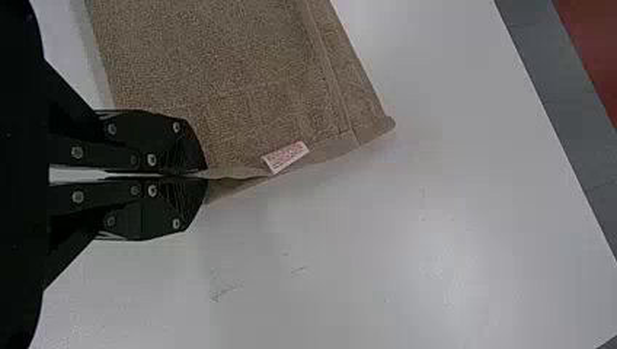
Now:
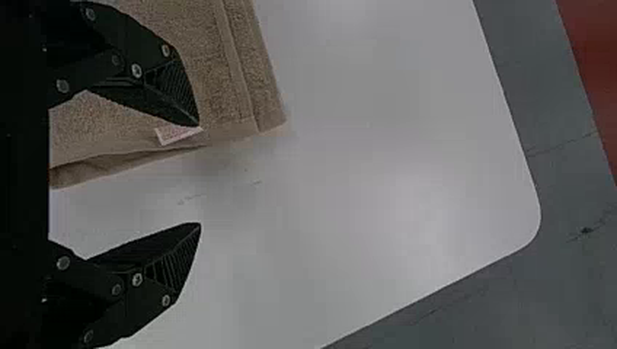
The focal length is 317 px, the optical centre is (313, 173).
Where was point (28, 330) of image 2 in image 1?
on the gripper
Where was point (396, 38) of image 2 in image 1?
[444, 99]
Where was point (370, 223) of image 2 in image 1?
[430, 311]
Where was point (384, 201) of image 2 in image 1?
[445, 284]
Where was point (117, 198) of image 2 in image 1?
[143, 293]
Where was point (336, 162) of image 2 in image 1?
[388, 239]
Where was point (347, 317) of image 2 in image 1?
out of view
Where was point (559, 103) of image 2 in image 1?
[589, 144]
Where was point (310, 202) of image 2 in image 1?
[361, 289]
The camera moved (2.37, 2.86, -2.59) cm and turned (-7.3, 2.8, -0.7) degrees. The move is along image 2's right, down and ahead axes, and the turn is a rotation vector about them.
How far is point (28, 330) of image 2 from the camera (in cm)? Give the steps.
Same point in image 1: it moves with the camera, so can't triangulate
Estimated depth ~ 9.5 cm
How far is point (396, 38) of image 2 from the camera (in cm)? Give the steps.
Same point in image 1: (444, 99)
Lens distortion: small
Without the rotation = (444, 99) rotated by (7.3, -2.8, 0.7) degrees = (432, 58)
Shift in x = 432 - 396 = 36 px
Pixels from centre = 432 - 313 = 119 px
Depth = (focal length * move right - pixels from centre * move ahead) / shift = (317 * 2.37 - 119 * (-2.59)) / 36 = (751.29 - (-308.21)) / 36 = 1059.5 / 36 = 29.4 cm
